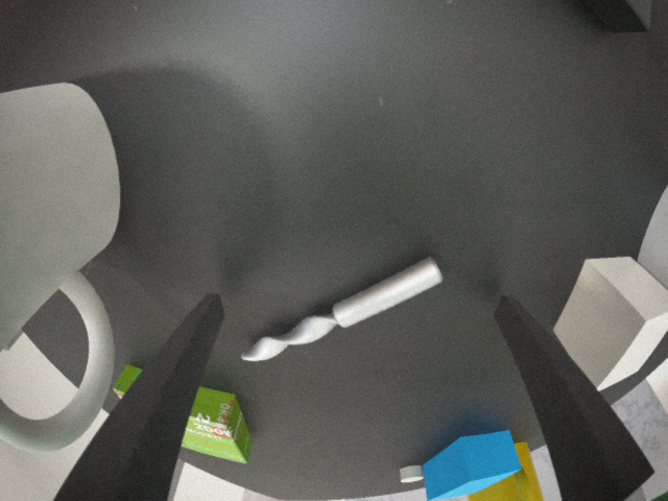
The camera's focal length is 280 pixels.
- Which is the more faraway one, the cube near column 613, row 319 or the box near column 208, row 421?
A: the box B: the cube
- A
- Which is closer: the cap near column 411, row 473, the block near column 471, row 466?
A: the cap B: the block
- B
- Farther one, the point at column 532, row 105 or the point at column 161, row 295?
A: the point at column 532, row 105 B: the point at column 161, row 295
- B
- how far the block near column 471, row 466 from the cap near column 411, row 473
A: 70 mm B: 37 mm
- A
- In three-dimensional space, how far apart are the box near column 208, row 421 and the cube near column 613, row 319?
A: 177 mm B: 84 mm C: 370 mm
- A
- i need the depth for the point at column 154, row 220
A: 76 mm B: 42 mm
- A
